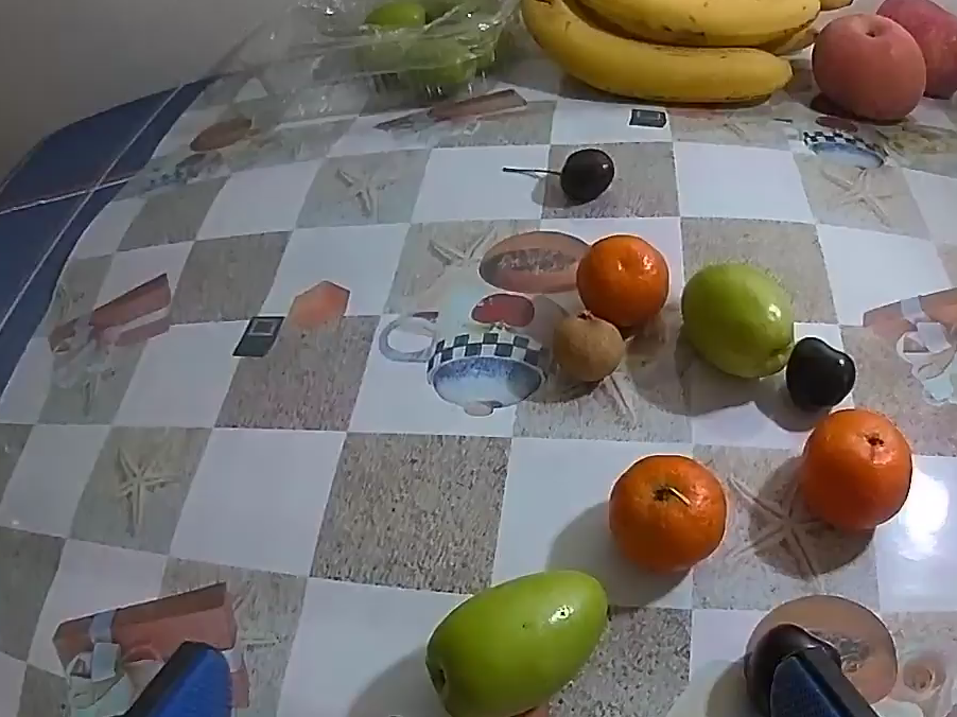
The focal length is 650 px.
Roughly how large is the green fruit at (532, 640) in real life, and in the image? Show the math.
Actual size ≈ 5.4 cm
Opposite edges: (430, 678), (610, 612)
Size in the image = √((610 − 430)² + (678 − 612)²) = 192 px
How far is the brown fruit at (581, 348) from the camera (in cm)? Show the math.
Actual size ≈ 2.7 cm
Opposite edges: (552, 345), (626, 353)
Size in the image = √((626 − 552)² + (353 − 345)²) = 74 px
Depth = focal length × actual size ÷ size in the image = 650 × 2.7 ÷ 74 = 23.7 cm
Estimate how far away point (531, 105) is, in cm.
35.2
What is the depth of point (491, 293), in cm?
27.5
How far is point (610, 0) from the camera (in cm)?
30.2
